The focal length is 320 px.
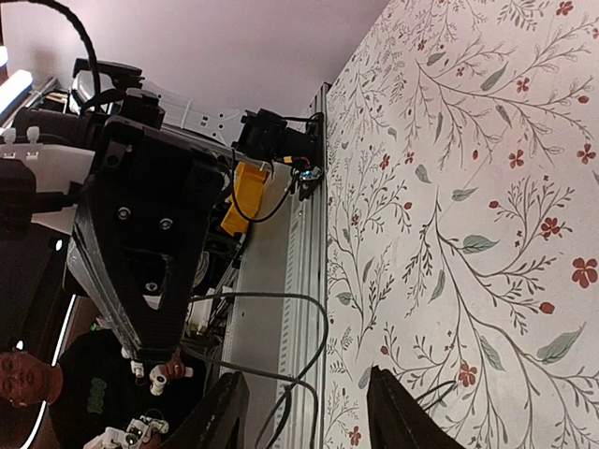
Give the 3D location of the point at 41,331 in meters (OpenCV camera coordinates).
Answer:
(-2.033, 0.856, 1.832)

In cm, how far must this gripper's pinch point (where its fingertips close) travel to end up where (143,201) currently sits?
10.6

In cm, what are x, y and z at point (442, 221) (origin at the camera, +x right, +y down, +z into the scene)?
(11.3, -0.1, 23.9)

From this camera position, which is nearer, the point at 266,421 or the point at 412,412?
the point at 412,412

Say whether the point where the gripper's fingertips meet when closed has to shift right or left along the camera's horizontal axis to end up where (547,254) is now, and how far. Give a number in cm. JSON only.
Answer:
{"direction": "right", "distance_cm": 13.9}

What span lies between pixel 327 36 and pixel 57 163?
2.044 ft

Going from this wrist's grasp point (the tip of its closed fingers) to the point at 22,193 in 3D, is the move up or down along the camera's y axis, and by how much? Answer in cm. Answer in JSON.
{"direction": "up", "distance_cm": 6.5}

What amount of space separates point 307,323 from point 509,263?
283mm

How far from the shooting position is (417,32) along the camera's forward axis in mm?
356

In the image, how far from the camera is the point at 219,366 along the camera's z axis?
825 millimetres

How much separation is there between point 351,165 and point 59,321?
2658 mm

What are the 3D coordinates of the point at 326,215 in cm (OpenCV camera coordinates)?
(3.7, -1.0, 46.2)

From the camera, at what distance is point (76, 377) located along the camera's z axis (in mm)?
676

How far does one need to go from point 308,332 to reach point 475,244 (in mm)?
256

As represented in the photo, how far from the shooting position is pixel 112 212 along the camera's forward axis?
12.0 centimetres

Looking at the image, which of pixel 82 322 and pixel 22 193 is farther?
pixel 82 322

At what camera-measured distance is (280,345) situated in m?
0.458

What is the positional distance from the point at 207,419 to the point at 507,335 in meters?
0.170

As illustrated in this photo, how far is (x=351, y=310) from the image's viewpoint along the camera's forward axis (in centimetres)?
32.2

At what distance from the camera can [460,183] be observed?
231 millimetres

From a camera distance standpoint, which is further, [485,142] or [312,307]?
[312,307]

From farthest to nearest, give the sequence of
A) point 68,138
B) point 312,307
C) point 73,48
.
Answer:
point 73,48 → point 312,307 → point 68,138

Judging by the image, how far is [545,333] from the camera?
130 mm

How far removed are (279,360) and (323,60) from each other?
608 millimetres

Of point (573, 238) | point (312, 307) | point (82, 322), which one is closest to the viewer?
point (573, 238)

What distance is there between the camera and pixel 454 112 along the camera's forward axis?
0.842ft

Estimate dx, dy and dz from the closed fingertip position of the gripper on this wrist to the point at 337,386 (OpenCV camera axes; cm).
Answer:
(3.6, 11.5, 20.1)
